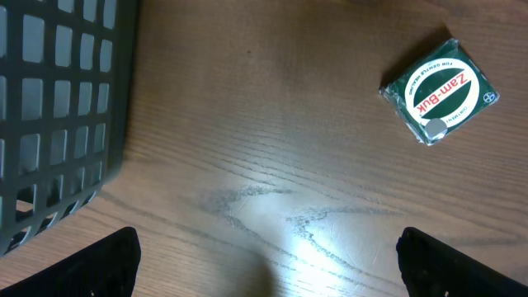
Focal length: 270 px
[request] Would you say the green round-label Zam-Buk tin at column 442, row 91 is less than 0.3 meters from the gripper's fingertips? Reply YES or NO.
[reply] YES
